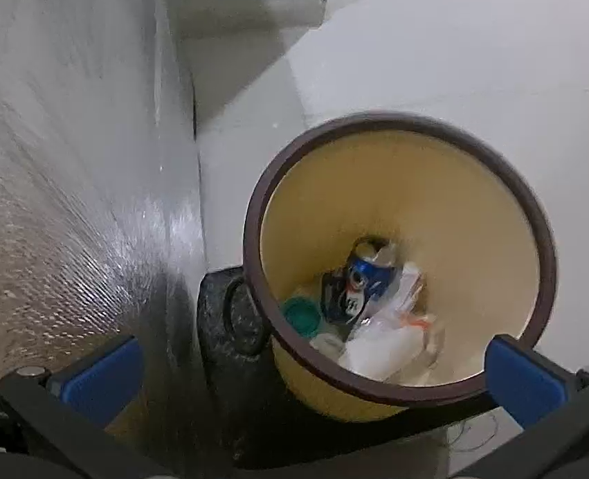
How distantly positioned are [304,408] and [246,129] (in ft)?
2.225

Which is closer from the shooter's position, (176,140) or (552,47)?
(176,140)

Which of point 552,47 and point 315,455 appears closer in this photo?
point 315,455

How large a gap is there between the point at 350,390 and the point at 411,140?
0.238 metres

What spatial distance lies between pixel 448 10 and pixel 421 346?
111.7 cm

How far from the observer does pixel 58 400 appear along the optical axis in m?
0.087

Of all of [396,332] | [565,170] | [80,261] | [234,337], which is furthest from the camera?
[565,170]

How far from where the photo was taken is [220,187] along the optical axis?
1027 mm

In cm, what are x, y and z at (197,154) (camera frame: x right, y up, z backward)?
(-19.7, 17.1, -102.9)

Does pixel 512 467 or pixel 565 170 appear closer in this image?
pixel 512 467

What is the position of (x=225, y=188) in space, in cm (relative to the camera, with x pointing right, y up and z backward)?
(-13.9, 10.1, -102.8)

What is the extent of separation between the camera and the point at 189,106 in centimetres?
101.9

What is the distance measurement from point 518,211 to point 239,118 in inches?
31.05

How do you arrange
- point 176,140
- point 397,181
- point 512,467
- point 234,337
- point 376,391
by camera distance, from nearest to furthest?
point 512,467 < point 376,391 < point 397,181 < point 234,337 < point 176,140

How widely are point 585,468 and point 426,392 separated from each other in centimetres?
29.3

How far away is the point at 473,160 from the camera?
0.446m

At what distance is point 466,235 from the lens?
50.2cm

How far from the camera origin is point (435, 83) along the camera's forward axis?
3.876 feet

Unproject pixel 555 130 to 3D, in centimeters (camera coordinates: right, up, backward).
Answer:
(64.2, 26.5, -114.0)

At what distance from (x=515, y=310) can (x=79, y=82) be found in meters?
0.379

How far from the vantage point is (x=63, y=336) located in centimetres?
19.9

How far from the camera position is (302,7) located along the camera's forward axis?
1212 mm

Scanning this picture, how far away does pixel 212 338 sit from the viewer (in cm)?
63.2
